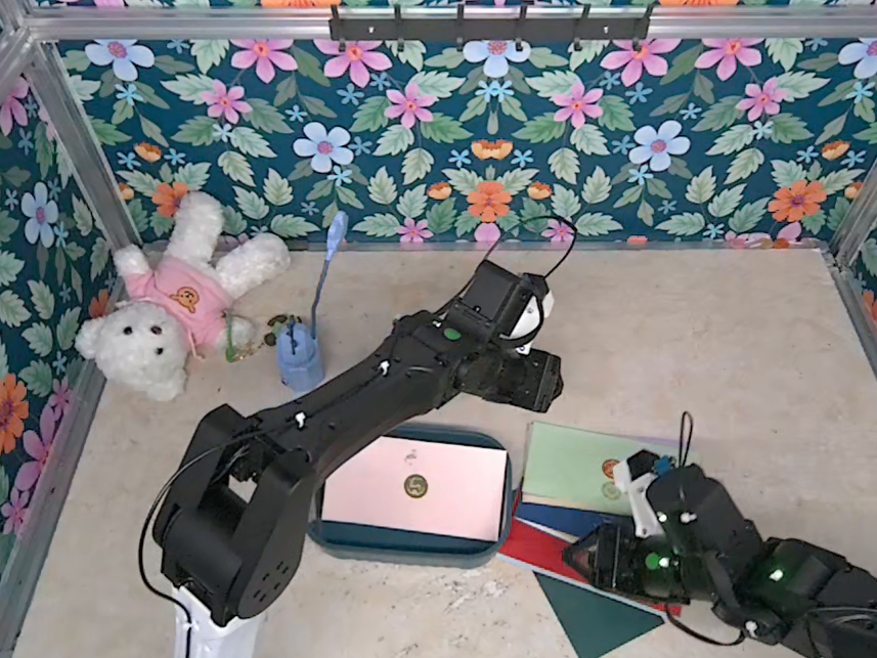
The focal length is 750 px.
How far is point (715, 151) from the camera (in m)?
1.129
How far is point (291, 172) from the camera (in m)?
1.152
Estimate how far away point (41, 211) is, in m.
1.033
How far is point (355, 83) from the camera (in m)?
1.036
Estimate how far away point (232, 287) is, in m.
1.100
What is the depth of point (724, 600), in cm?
62.7
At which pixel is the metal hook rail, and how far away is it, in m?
(397, 30), 0.933 m
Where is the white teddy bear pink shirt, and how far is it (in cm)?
(169, 311), 103.2 cm
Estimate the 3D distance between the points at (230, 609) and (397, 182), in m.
0.778
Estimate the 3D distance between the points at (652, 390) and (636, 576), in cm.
37.2
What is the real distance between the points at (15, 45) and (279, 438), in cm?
70.4
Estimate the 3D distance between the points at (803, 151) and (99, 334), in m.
1.049
